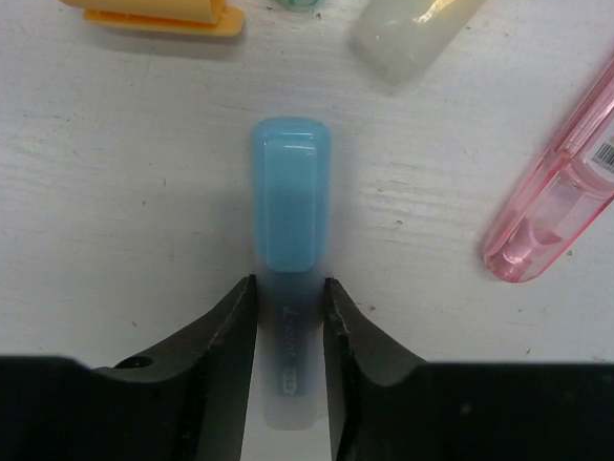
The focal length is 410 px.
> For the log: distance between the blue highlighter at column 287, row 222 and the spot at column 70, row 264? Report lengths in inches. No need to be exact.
around 3 inches
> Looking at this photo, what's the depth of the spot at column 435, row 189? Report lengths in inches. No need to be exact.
around 5 inches
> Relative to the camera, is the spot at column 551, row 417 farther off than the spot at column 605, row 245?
no
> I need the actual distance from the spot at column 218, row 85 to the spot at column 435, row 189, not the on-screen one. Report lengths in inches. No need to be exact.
around 3 inches
